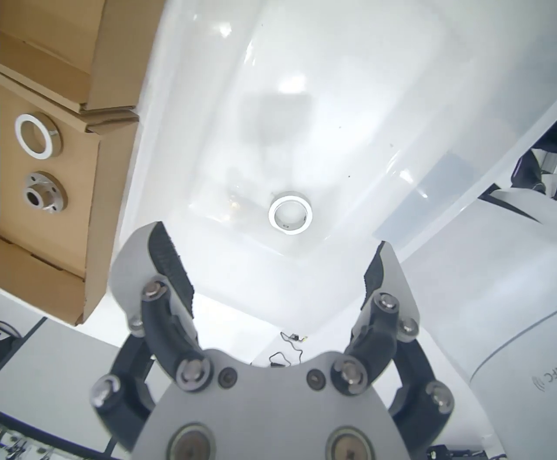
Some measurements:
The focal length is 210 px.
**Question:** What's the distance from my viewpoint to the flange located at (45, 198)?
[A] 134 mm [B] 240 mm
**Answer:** [B]

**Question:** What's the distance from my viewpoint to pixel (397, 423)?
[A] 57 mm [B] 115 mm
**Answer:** [A]

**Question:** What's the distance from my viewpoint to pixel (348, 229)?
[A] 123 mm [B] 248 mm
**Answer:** [B]

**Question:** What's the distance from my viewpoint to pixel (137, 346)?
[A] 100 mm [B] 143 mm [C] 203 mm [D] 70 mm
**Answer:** [D]

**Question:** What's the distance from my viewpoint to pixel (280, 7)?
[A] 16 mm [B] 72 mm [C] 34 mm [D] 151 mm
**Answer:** [D]

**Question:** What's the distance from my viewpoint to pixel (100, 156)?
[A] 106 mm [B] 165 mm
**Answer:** [B]

